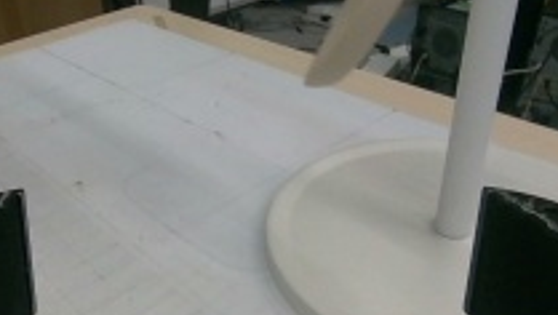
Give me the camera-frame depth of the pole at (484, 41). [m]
Roughly 0.284 m.
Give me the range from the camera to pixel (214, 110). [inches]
Close to 19.7 in.
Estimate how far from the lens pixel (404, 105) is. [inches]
Roughly 20.0 in.
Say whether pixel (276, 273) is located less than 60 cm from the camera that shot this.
yes
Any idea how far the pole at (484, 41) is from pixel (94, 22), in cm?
About 57.1 cm apart.
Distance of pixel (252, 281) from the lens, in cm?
31.6 cm, roughly.
